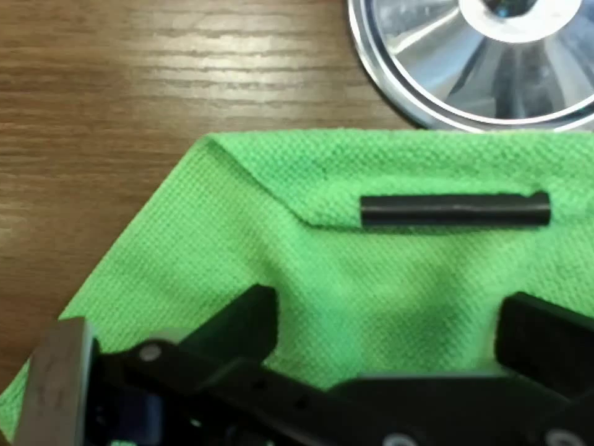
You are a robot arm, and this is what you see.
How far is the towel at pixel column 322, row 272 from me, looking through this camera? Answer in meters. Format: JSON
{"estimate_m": 0.154}
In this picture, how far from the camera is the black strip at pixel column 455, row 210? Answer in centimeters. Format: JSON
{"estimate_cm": 14.3}
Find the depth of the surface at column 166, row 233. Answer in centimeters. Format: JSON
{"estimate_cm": 15.8}
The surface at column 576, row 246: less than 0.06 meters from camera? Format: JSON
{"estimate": false}
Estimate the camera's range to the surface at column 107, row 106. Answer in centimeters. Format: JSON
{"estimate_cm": 17.2}
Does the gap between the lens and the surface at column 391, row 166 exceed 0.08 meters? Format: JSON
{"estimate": true}
